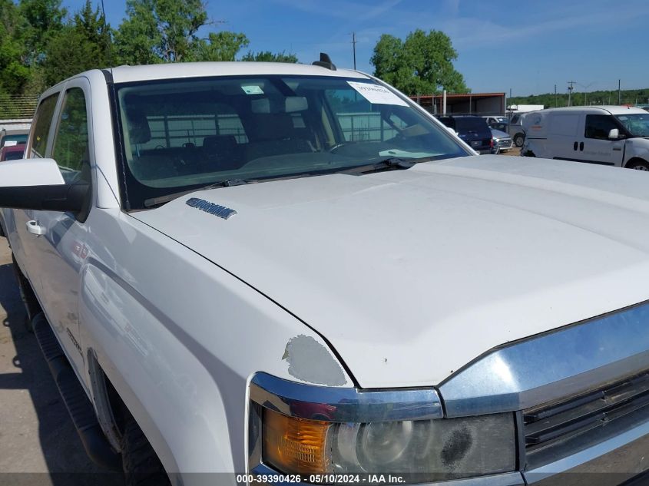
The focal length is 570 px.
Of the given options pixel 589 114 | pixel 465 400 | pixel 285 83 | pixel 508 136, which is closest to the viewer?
pixel 465 400

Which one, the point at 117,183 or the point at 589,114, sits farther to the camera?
the point at 589,114

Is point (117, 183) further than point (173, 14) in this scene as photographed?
No

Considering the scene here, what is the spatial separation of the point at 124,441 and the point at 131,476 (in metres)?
0.15

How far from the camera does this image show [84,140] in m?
2.54

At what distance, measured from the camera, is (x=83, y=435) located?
2291mm

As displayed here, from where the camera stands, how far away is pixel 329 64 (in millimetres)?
3449

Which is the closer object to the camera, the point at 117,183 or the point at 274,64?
the point at 117,183

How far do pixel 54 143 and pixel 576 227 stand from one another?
9.11ft

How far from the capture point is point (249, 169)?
8.17ft

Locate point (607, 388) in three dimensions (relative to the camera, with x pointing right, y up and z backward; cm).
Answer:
(62, -32, -126)

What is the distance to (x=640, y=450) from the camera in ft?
4.16

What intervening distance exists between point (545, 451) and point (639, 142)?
12.7 meters

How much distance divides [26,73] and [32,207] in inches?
2089

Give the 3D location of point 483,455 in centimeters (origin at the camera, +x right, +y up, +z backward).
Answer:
(31, -42, -113)

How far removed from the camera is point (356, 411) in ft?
3.54

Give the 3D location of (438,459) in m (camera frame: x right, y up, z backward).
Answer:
(0.23, -0.43, -1.13)

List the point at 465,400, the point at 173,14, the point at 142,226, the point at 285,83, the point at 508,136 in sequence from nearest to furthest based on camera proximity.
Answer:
the point at 465,400
the point at 142,226
the point at 285,83
the point at 508,136
the point at 173,14

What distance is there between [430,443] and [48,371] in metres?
3.90

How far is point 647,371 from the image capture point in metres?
1.32

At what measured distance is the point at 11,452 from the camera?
3.21m

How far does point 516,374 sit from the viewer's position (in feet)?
3.66

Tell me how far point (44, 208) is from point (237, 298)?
1.17 m
